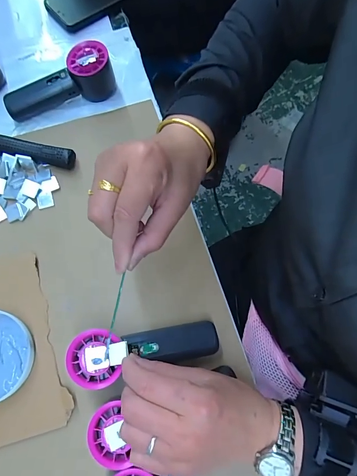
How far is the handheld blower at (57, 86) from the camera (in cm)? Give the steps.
Edges: (3, 98), (113, 70)
Physical span ≈ 16.2 cm
Span in pixels = √((113 − 3)² + (98 − 70)²) = 114 px
Focal length ≈ 310 px
Depth = focal length × physical span / span in pixels = 310 × 16.2 / 114 = 44.1 cm
